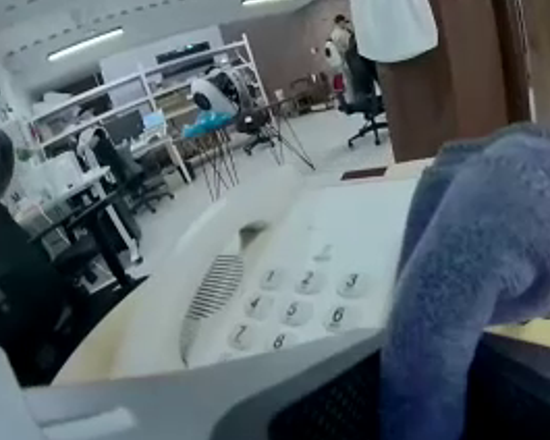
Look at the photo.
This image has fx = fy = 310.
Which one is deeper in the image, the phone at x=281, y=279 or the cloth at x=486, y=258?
That would be the phone.
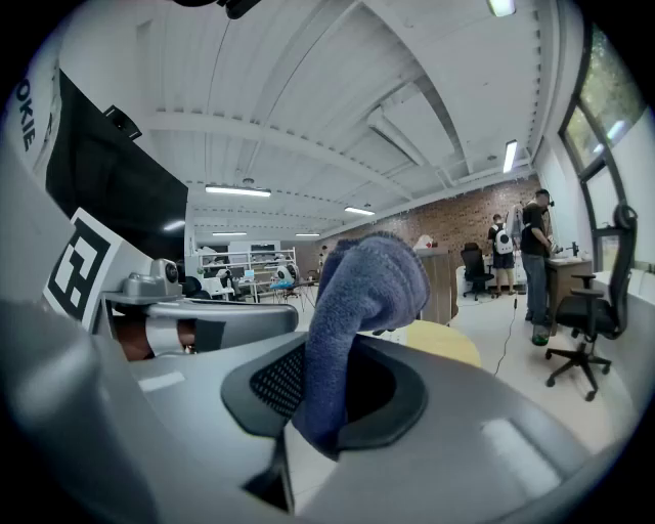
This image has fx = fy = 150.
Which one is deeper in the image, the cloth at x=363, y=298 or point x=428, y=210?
That would be point x=428, y=210.
